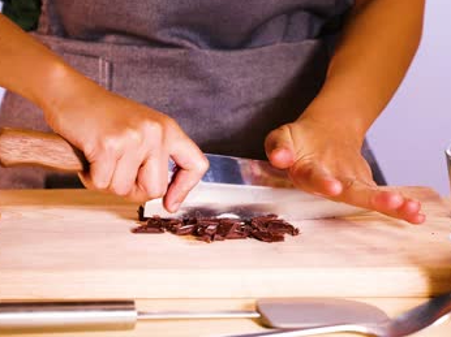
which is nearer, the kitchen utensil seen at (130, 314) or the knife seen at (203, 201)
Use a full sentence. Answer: Between the kitchen utensil seen at (130, 314) and the knife seen at (203, 201), the one that comes first in depth is the kitchen utensil.
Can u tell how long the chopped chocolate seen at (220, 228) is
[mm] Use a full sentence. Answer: Based on the photo, the length of the chopped chocolate seen at (220, 228) is estimated at 128 mm.
